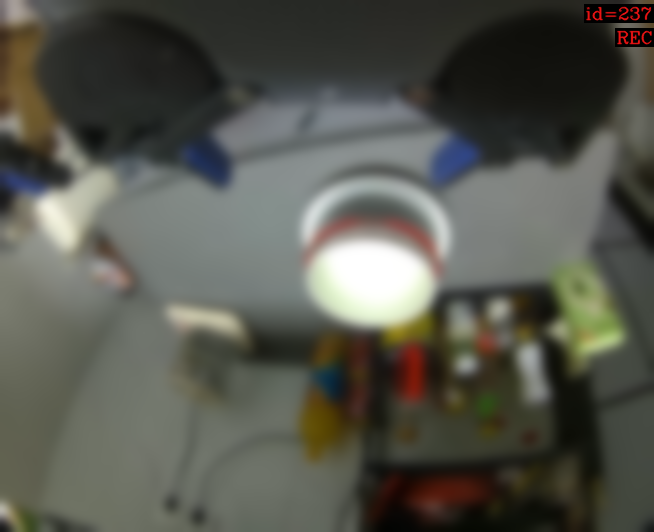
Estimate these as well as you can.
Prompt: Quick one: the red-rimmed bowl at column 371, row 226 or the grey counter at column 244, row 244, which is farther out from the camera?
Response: The grey counter

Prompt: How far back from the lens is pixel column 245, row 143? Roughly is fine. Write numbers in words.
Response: Fifty centimetres

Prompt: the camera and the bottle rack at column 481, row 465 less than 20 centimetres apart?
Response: No

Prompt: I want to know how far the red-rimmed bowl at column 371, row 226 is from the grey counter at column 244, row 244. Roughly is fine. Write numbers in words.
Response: Twenty-eight centimetres

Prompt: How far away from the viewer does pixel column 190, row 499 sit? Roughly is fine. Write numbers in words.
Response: Forty-nine centimetres

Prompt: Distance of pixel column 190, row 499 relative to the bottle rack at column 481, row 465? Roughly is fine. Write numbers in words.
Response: Sixty-three centimetres

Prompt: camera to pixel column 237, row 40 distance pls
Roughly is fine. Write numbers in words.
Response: Four centimetres

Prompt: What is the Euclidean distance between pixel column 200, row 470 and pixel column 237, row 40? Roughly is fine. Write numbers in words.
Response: Eighty centimetres

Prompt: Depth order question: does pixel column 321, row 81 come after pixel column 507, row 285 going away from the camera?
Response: No

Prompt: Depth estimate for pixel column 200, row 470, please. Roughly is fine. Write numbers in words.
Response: Fifty-five centimetres

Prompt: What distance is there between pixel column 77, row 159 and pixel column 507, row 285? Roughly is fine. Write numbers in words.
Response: One hundred eleven centimetres

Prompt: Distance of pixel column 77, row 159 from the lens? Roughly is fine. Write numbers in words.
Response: Sixty-two centimetres

